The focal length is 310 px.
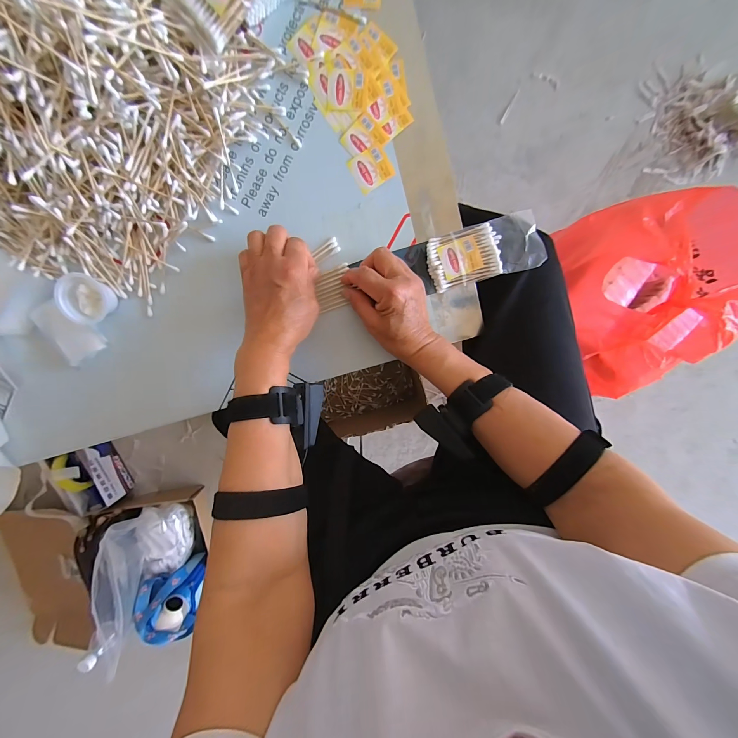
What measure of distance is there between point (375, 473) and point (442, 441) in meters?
0.14

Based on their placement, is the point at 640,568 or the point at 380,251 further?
the point at 380,251

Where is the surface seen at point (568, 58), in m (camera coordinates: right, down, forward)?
(0.479, -0.746, 0.745)

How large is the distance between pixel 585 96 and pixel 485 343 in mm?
826

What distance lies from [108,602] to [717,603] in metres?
0.84

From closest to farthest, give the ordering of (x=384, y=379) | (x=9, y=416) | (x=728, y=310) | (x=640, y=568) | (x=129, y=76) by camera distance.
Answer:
(x=640, y=568), (x=129, y=76), (x=9, y=416), (x=728, y=310), (x=384, y=379)

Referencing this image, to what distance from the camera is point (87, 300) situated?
340 millimetres

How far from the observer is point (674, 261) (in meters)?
0.45

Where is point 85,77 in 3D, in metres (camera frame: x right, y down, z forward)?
(-0.239, -0.247, 0.262)

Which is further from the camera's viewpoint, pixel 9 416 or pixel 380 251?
pixel 9 416

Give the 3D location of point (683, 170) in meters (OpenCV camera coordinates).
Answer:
(0.794, -0.502, 0.782)

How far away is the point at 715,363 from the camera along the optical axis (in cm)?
83.9

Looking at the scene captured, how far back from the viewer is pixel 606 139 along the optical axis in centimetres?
77.0

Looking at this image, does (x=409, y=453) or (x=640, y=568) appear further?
(x=409, y=453)

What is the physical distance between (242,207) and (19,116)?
0.19 meters

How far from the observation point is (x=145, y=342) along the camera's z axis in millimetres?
373

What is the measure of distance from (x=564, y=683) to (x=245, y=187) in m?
0.46

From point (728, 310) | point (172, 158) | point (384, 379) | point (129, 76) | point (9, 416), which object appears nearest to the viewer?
point (129, 76)

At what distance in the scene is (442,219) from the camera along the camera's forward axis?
1.180ft

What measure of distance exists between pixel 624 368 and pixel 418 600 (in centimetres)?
63.3

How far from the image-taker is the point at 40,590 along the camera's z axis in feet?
2.94

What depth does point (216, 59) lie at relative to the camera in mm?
309

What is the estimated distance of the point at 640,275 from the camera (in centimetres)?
59.8
